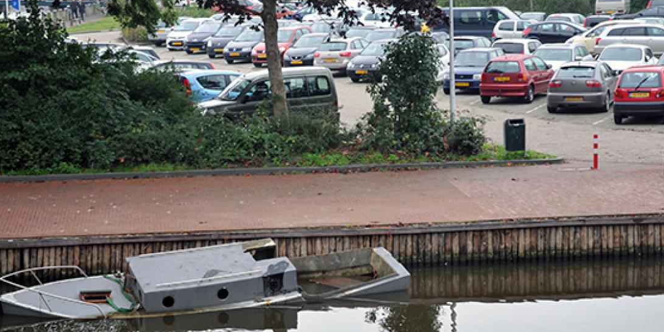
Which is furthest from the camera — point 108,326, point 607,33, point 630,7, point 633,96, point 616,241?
point 630,7

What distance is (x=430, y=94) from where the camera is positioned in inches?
774

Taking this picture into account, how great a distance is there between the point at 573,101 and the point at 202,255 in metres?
15.9

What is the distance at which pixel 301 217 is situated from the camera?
598 inches

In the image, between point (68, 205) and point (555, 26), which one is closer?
point (68, 205)

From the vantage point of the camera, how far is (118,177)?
18319mm

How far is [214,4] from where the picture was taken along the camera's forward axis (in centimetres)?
1980

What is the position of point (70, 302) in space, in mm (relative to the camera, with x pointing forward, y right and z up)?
(13032, -3792, -1987)

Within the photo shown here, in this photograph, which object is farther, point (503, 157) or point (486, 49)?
point (486, 49)

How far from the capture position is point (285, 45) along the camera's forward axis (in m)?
40.8

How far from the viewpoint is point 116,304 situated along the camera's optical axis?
13036mm

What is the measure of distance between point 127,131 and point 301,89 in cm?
493

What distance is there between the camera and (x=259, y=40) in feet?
139

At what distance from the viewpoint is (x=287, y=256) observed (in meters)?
14.3

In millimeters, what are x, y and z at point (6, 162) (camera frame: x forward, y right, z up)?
(18293, -6631, 81)

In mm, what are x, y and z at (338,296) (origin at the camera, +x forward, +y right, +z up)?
(13647, 98, -1985)

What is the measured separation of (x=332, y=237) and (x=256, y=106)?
789 centimetres

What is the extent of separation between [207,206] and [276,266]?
312cm

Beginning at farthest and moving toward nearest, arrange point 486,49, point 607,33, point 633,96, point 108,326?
1. point 607,33
2. point 486,49
3. point 633,96
4. point 108,326

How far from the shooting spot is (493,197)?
640 inches

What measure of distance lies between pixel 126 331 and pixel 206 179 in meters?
5.98

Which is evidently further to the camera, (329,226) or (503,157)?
(503,157)

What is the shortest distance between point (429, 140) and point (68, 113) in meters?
7.76
